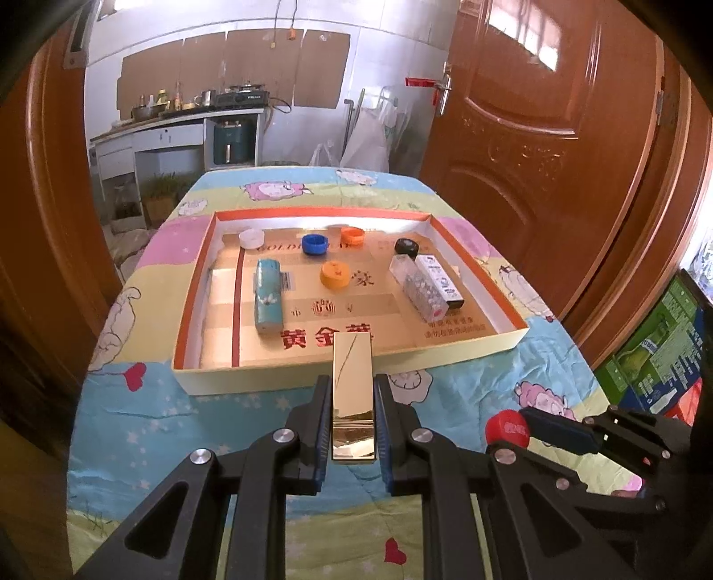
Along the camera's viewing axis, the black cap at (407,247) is 12.8 in out.
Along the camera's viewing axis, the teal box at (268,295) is 8.9 in out.
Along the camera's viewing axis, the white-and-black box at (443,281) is 11.2 in out.
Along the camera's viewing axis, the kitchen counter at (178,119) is 39.5 in out.
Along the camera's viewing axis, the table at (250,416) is 6.5 in out.
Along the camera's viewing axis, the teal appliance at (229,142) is 51.8 in out.
